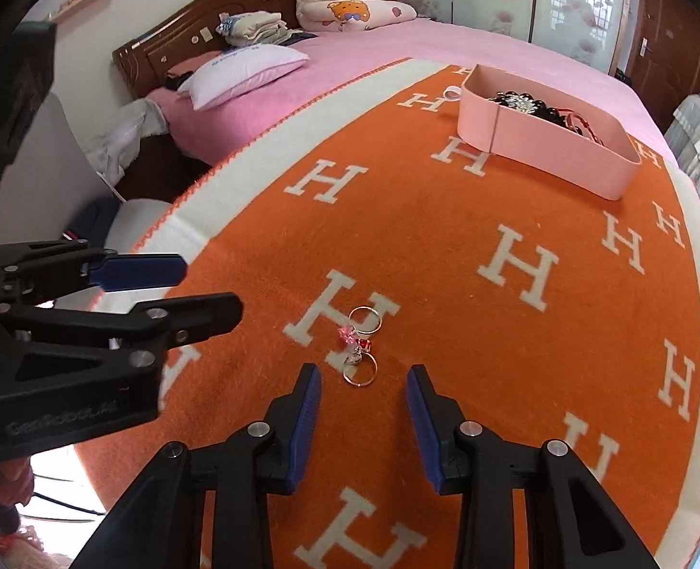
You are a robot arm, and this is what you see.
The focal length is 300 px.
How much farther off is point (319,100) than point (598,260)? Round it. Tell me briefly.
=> 14 cm farther.
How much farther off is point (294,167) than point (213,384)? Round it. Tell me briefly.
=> 8 cm farther.
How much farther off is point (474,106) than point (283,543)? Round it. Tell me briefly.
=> 10 cm farther.
